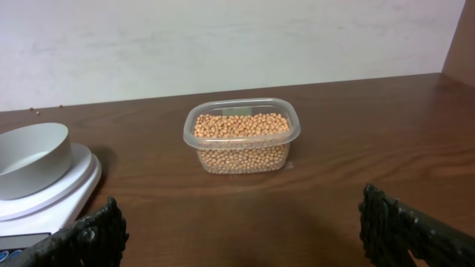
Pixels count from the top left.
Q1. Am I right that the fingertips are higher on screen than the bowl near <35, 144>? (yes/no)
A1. No.

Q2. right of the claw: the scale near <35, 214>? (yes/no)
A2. No.

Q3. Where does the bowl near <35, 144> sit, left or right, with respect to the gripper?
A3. Hmm, left.

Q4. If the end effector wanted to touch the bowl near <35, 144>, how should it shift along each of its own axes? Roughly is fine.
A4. Measured from the fingertips in the end effector's frame, the bowl near <35, 144> lies 12 inches to the left, 4 inches down and 9 inches forward.

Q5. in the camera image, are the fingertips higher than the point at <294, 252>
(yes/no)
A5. Yes.

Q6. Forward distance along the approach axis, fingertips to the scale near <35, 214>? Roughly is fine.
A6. That'd be 6 inches.

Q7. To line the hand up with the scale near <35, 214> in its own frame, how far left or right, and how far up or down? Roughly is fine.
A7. It's 9 inches to the left and 5 inches down.

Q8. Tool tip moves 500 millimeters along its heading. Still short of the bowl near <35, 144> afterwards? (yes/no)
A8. No.

